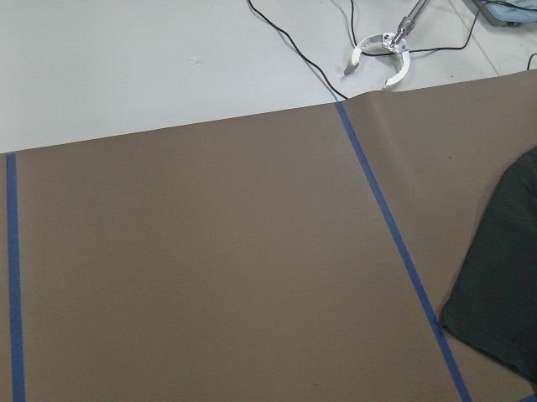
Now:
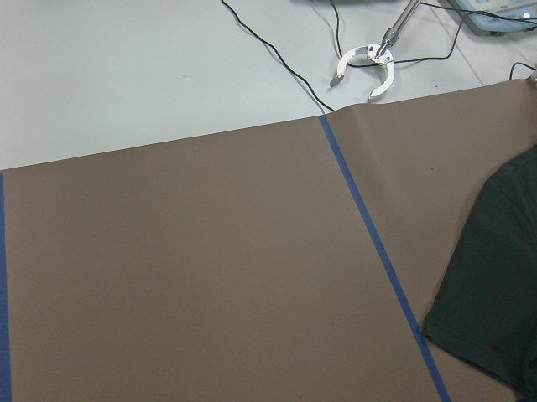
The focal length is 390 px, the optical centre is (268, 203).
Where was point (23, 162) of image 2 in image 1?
[34, 146]
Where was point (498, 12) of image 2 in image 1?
[516, 2]
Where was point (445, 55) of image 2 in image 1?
[461, 45]
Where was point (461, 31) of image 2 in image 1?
[478, 21]
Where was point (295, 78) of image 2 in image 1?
[309, 65]
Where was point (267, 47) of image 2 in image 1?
[280, 34]
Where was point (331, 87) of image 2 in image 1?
[346, 75]
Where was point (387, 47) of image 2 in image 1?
[402, 35]
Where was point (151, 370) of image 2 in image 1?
[165, 355]
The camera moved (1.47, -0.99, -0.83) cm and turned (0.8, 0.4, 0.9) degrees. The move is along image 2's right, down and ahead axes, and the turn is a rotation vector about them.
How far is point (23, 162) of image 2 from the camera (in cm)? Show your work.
Same point in image 1: (34, 146)
Lens distortion: small
Corrected for the turn = (34, 146) rotated by (-0.8, -0.4, -0.9) degrees = (30, 155)
Parallax in x = 30 - 23 = 7 px, too small to triangulate
Depth ≈ 55.8 cm
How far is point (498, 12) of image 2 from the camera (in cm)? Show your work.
Same point in image 1: (516, 2)
Lens distortion: small
Corrected for the turn = (516, 2) rotated by (-0.8, -0.4, -0.9) degrees = (507, 6)
Parallax in x = 507 - 498 = 9 px, too small to triangulate
Depth ≈ 82.1 cm
